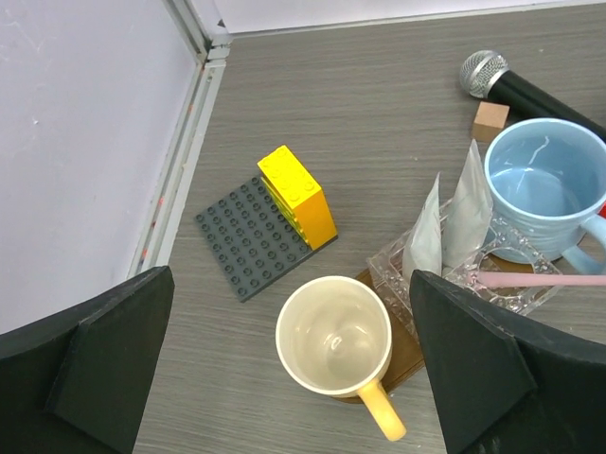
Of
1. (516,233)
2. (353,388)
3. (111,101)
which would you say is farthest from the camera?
(111,101)

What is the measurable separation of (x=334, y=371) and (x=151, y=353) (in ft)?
0.835

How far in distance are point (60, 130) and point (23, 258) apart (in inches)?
5.53

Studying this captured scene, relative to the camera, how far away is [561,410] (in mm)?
66

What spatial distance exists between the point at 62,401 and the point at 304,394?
33.7 centimetres

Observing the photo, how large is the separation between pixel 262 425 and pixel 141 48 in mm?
496

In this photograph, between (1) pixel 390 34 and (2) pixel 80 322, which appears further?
(1) pixel 390 34

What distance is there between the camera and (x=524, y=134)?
34.0 cm

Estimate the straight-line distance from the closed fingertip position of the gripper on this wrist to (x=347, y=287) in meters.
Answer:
0.159

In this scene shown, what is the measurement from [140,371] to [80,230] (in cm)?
40.4

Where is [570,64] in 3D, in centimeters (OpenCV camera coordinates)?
(31.2, -18.9, 47.7)

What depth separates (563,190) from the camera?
379 millimetres

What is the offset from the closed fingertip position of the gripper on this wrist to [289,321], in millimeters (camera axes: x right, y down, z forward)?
(-5, 51, 155)

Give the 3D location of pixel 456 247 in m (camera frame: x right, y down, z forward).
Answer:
(0.116, 0.015, 0.309)

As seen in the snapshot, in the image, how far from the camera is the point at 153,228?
568 mm

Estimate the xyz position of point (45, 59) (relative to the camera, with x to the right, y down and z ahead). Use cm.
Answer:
(-26.3, -17.2, 41.1)

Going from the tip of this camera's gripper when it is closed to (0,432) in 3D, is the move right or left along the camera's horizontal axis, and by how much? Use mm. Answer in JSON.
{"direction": "left", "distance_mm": 43}

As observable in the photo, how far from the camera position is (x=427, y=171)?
45.9 centimetres

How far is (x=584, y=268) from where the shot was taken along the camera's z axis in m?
0.328

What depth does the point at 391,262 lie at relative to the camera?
1.027 feet

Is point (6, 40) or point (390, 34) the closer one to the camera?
point (6, 40)

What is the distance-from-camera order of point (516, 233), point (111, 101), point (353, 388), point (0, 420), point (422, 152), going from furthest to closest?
point (111, 101) > point (422, 152) > point (516, 233) > point (353, 388) > point (0, 420)

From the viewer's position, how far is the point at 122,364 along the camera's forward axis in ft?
0.350

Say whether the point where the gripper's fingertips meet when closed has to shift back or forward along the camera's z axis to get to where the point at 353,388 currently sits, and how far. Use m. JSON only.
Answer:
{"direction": "forward", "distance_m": 0.113}

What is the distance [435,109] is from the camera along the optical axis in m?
0.492

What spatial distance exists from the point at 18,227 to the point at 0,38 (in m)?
0.174
